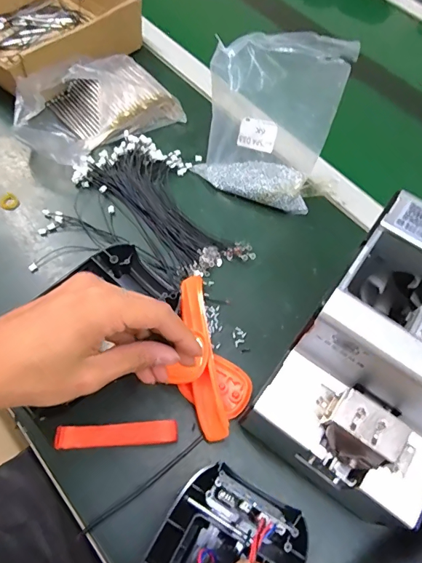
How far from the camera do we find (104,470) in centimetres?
32.4

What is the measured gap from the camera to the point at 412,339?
0.238 metres

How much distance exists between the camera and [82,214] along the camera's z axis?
1.452 feet

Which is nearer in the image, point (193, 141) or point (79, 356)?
point (79, 356)

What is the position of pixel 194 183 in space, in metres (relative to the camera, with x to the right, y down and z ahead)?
(-0.019, -0.115, 0.477)

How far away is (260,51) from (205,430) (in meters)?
0.358

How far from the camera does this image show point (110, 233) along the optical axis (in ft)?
1.426

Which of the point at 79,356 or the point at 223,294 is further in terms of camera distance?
the point at 223,294

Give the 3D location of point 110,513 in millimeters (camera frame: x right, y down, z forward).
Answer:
(-76, 177, 310)

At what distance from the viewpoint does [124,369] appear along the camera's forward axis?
269 millimetres

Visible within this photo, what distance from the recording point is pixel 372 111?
0.830 m

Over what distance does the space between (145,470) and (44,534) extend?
222 mm

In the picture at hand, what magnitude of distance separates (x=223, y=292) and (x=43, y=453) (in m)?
0.211

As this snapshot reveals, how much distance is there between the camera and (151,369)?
0.292m

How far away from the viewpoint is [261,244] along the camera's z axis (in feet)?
1.448

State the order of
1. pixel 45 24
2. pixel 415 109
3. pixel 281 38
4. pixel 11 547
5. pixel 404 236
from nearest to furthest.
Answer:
pixel 404 236
pixel 281 38
pixel 11 547
pixel 45 24
pixel 415 109

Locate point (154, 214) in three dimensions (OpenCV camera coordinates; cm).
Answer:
(-6.1, -7.3, 44.0)

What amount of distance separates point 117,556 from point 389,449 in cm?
21.3

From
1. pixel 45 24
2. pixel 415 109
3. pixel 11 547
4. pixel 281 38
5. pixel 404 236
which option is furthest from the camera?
pixel 415 109

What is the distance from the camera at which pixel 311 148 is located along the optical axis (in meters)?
0.430

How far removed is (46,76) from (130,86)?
10.3 cm

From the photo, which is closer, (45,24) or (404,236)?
(404,236)

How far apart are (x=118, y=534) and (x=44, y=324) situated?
7.24 inches
